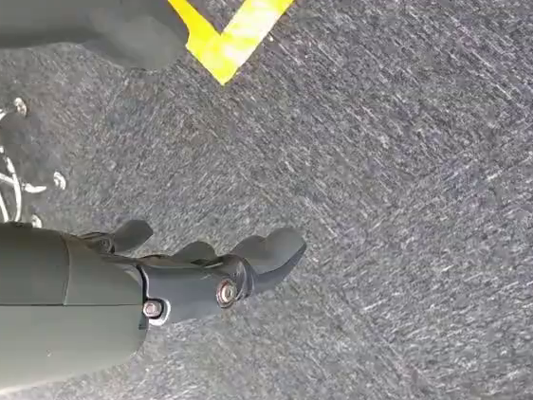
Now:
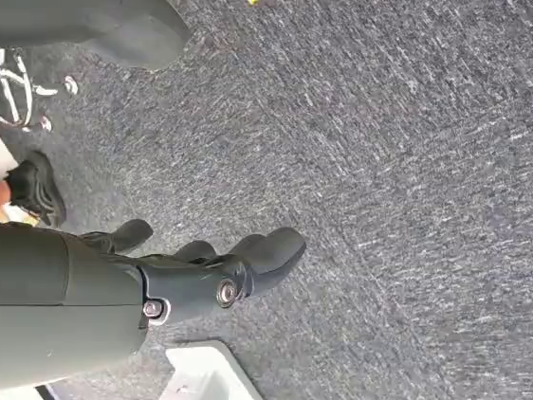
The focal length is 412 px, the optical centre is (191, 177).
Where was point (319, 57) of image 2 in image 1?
[292, 125]
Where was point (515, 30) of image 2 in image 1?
[464, 80]
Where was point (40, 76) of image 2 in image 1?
[29, 175]
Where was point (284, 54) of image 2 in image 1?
[259, 127]
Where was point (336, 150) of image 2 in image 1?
[323, 212]
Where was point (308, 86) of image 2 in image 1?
[287, 154]
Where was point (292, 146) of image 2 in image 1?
[281, 214]
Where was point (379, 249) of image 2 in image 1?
[386, 310]
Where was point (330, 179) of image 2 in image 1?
[323, 242]
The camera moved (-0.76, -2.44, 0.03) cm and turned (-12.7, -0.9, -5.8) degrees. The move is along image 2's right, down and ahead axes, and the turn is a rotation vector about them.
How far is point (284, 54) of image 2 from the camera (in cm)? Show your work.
Match in image 1: (259, 127)
Lens distortion: small
Without the rotation = (259, 127) rotated by (12.7, 0.9, 5.8) degrees = (279, 38)
Parallax in y = 38 - 54 = -16 px
Pixels from centre = 38 - 177 = -139 px
Depth = (focal length · move down - pixels from centre · move ahead) / parallax = (412 · (-2.44) - (-139) · 0.03) / (-16) = (-1005.28 - (-4.17)) / (-16) = -1001.11 / (-16) = 62.6 cm
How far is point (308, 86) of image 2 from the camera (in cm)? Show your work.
Match in image 1: (287, 154)
Lens distortion: small
Without the rotation = (287, 154) rotated by (12.7, 0.9, 5.8) degrees = (304, 70)
Parallax in y = 70 - 86 = -16 px
Pixels from centre = 70 - 177 = -107 px
Depth = (focal length · move down - pixels from centre · move ahead) / parallax = (412 · (-2.44) - (-107) · 0.03) / (-16) = (-1005.28 - (-3.21)) / (-16) = -1002.07 / (-16) = 62.6 cm
